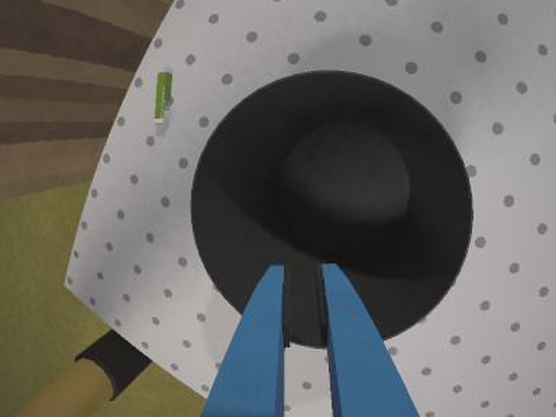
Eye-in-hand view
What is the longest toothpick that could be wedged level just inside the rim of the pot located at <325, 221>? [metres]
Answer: Roughly 0.159 metres
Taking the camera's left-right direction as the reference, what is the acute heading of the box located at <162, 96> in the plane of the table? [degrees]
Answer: Roughly 87°
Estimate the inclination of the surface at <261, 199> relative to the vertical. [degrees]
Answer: Roughly 12°
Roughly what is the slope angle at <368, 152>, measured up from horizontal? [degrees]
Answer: Roughly 0°
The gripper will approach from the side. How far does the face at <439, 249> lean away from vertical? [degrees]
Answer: Roughly 5°
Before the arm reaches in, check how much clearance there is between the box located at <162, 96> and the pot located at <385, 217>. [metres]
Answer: Roughly 0.128 metres
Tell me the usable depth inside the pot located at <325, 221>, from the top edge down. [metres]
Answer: Roughly 0.140 metres
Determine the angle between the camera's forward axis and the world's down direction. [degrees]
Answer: Roughly 18°
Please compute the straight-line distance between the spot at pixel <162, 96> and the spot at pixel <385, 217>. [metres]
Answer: Roughly 0.254 metres
